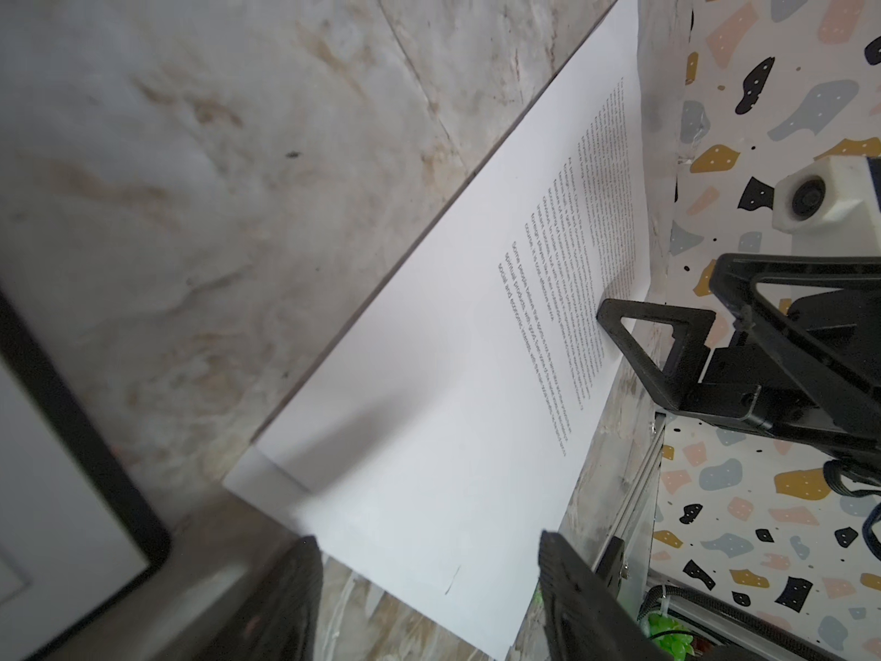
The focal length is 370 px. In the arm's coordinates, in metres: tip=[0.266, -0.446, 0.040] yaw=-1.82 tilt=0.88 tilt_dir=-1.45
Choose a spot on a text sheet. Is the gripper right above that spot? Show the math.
Text sheet: at (425, 428)
Going straight down, the gripper lands at: (359, 517)
Gap right in the image ≈ 0.029 m
Gap up in the image ≈ 0.018 m
Image right, in the arm's axes = (cos(yaw), sin(yaw)) = (cos(-1.82), sin(-1.82)) = (-0.247, -0.969)
Image up, in the arm's axes = (-sin(yaw), cos(yaw)) = (0.969, -0.247)
Move = gap right × image right + gap up × image up = 0.029 × (-0.247, -0.969) + 0.018 × (0.969, -0.247) = (0.010, -0.033) m
Goal = tip + move = (0.266, -0.446) + (0.010, -0.033) = (0.276, -0.479) m
Length of the move = √(0.010² + (-0.033)²) = 0.034 m
Lined up (within 0.02 m)? 0.034 ≥ 0.02, so no
